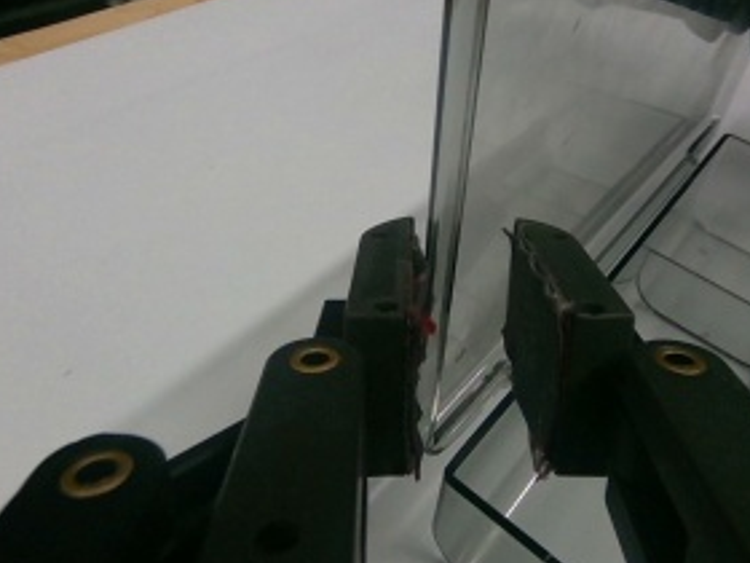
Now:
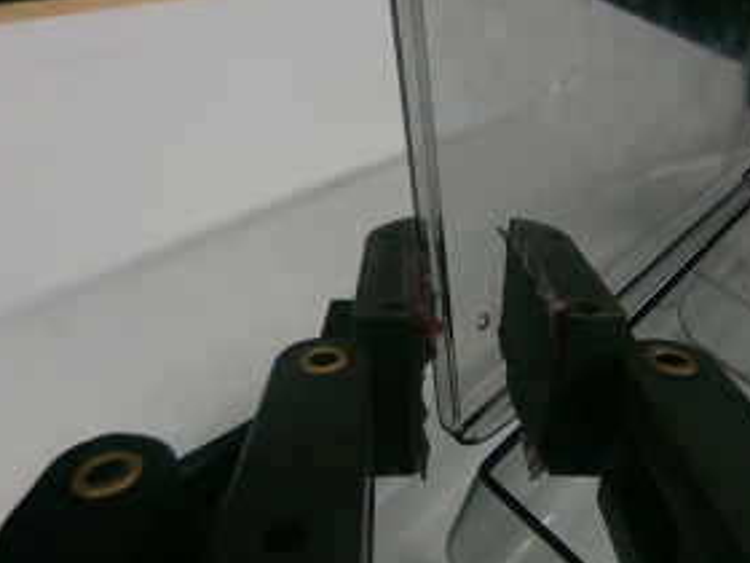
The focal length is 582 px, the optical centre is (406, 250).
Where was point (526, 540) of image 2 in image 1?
[492, 531]
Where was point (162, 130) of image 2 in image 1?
[138, 165]
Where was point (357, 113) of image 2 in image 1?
[323, 120]
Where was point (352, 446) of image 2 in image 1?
on the gripper
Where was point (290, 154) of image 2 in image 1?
[263, 172]
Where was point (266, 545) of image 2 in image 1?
on the gripper
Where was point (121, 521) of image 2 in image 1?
on the gripper
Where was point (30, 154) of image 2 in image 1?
[19, 208]
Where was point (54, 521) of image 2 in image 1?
on the gripper
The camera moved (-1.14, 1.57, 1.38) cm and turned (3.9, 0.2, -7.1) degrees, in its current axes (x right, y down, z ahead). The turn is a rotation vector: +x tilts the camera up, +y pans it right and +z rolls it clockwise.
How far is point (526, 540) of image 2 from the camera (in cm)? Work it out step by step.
Match in image 1: (492, 531)
Lens distortion: small
Without the rotation = (492, 531) rotated by (-3.9, -0.2, 7.1) degrees = (454, 590)
Shift in x = 454 - 526 = -72 px
Pixels from centre = 454 - 406 = 48 px
Depth = (focal length * move right - pixels from centre * move ahead) / shift = (582 * (-1.14) - 48 * 1.38) / (-72) = (-663.48 - 66.24) / (-72) = -729.72 / (-72) = 10.1 cm
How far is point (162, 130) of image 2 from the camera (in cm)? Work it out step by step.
Match in image 1: (138, 165)
Lens distortion: small
Without the rotation = (138, 165) rotated by (-3.9, -0.2, 7.1) degrees = (148, 173)
Shift in y = 173 - 130 = 43 px
Pixels from centre = 173 - 250 = -77 px
Depth = (focal length * move down - pixels from centre * move ahead) / shift = (582 * 1.57 - (-77) * 1.38) / 43 = (913.74 - (-106.26)) / 43 = 1020 / 43 = 23.7 cm
